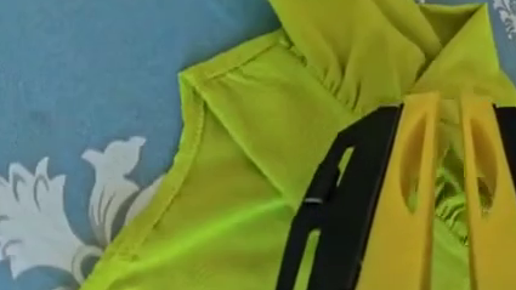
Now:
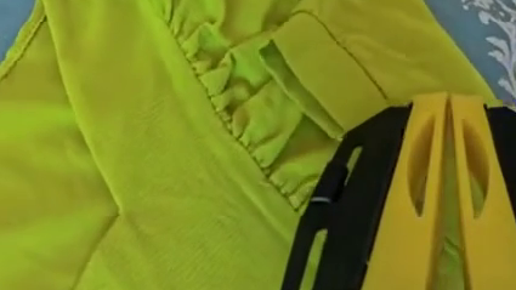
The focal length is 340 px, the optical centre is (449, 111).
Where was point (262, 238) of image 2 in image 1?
[440, 249]
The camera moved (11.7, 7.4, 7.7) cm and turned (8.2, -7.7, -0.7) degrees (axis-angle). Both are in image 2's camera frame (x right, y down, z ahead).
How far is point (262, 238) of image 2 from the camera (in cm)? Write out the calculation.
In image 1: (440, 249)
Lens distortion: too large to triangulate
Estimated depth ≈ 15.0 cm
